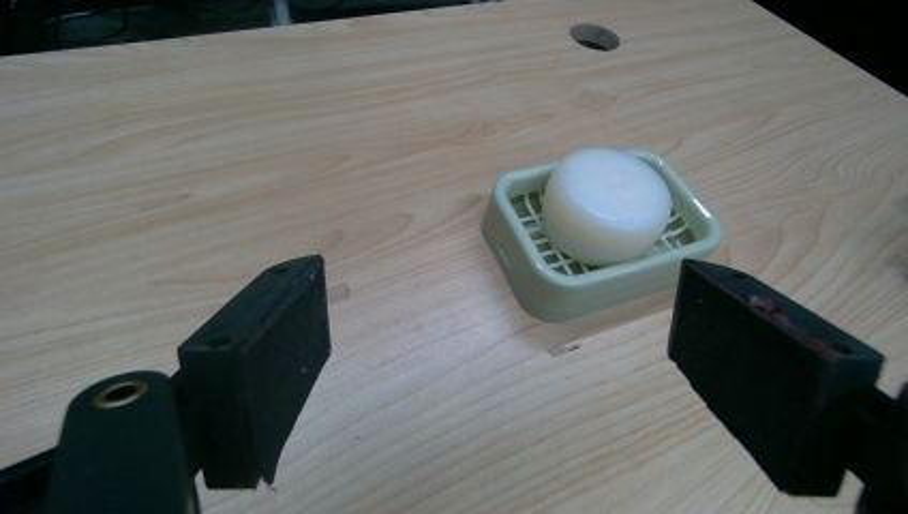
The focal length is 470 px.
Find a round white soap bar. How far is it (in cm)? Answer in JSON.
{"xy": [607, 200], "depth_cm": 23.7}
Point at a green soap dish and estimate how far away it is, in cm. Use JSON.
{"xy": [562, 288], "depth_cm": 22.9}
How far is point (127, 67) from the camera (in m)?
0.34
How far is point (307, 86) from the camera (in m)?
0.35
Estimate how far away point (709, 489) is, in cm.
21.0
